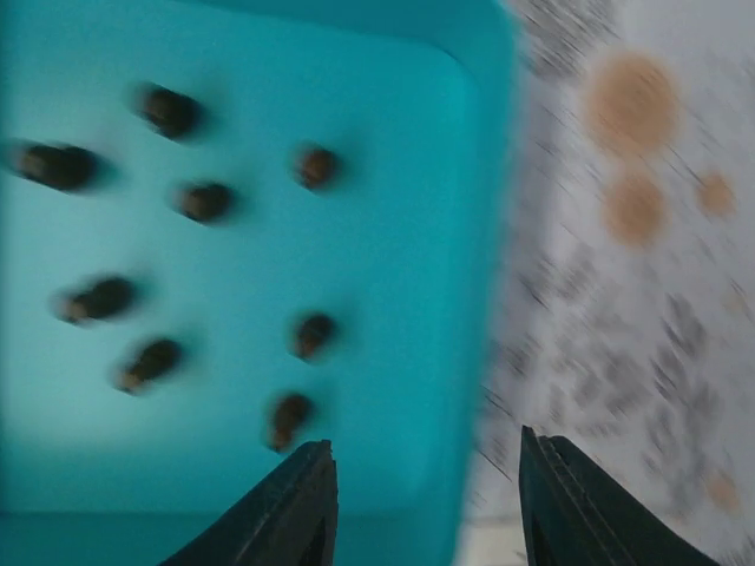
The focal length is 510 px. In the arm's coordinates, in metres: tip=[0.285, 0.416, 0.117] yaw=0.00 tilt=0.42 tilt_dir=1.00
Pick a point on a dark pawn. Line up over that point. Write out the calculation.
Dark pawn: at (157, 359)
Going straight down, the gripper lands at: (381, 351)
Gap right in the image ~ -0.078 m
Gap up in the image ~ 0.004 m
Image right, in the arm's axes = (cos(yaw), sin(yaw)) = (cos(0.00), sin(0.00)) = (1.000, 0.000)
Image up, in the arm's axes = (-sin(yaw), cos(yaw)) = (0.000, 1.000)
Move = gap right * image right + gap up * image up = -0.078 * (1.000, 0.000) + 0.004 * (0.000, 1.000) = (-0.078, 0.004) m
Target = tip + move = (0.285, 0.416) + (-0.078, 0.004) = (0.207, 0.420) m
Distance to move = sqrt((-0.078)**2 + 0.004**2) = 0.078 m
Already lined up (within 0.02 m)? 0.078 >= 0.02, so no
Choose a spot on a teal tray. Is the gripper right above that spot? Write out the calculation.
Teal tray: at (84, 474)
Going straight down, the gripper lands at: (381, 351)
Gap right in the image ~ -0.109 m
Gap up in the image ~ -0.040 m
Image right, in the arm's axes = (cos(yaw), sin(yaw)) = (cos(0.00), sin(0.00)) = (1.000, 0.000)
Image up, in the arm's axes = (-sin(yaw), cos(yaw)) = (0.000, 1.000)
Move = gap right * image right + gap up * image up = -0.109 * (1.000, 0.000) + (-0.040) * (0.000, 1.000) = (-0.109, -0.040) m
Target = tip + move = (0.285, 0.416) + (-0.109, -0.040) = (0.176, 0.376) m
Distance to move = sqrt((-0.109)**2 + (-0.040)**2) = 0.116 m
Lined up (within 0.02 m)? 0.116 >= 0.02, so no
